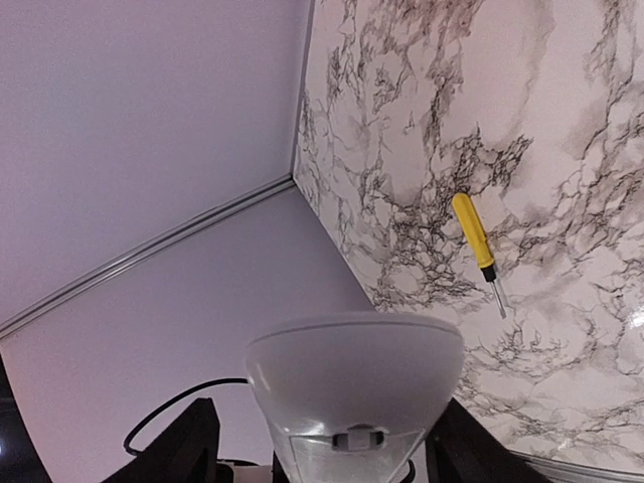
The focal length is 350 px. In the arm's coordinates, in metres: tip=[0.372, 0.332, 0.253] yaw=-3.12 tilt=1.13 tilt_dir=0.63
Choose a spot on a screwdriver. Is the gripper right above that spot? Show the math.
Screwdriver: pixel (466, 213)
Where the gripper would land: (631, 158)
Error right in the picture ~ -0.087 m
Error up in the picture ~ -0.158 m
Picture right, in the arm's axes = (cos(yaw), sin(yaw)) = (cos(-3.12), sin(-3.12)) = (-1.000, -0.022)
Picture up, in the arm's axes = (-sin(yaw), cos(yaw)) = (0.022, -1.000)
Move = error right * picture right + error up * picture up = -0.087 * (-1.000, -0.022) + (-0.158) * (0.022, -1.000) = (0.084, 0.160) m
New position = tip + move = (0.372, 0.332) + (0.084, 0.160) = (0.456, 0.492) m
Distance to move = sqrt(0.084**2 + 0.160**2) = 0.181 m
Lined up (within 0.02 m)? 0.181 >= 0.02, so no
